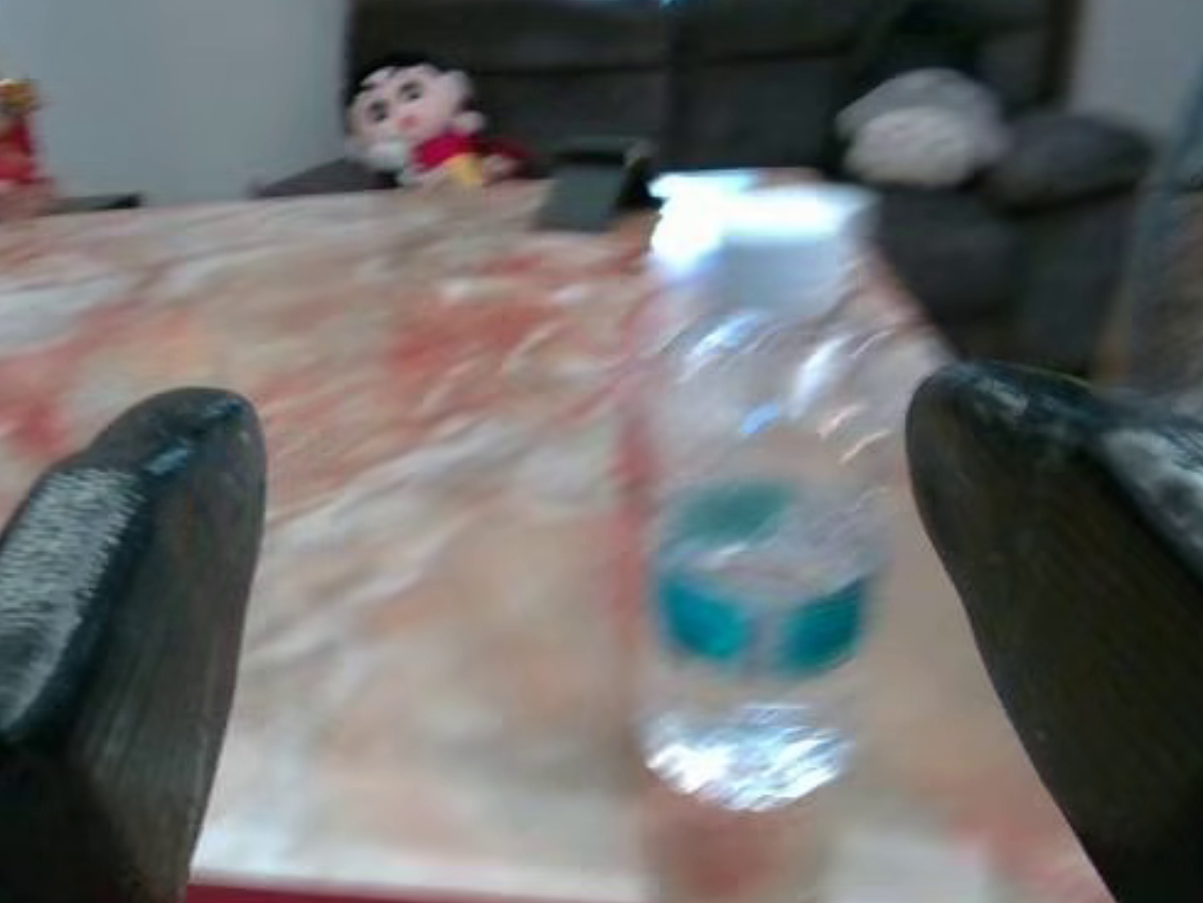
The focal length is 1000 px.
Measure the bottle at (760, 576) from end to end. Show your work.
Actual size: about 14.1 cm
Edge pixels: (752, 809), (776, 189)
Size in pixels = sqrt((776 - 752)^2 + (809 - 189)^2) = 620 px
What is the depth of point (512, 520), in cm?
37.1
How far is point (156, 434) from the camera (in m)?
0.078
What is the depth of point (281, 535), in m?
0.377
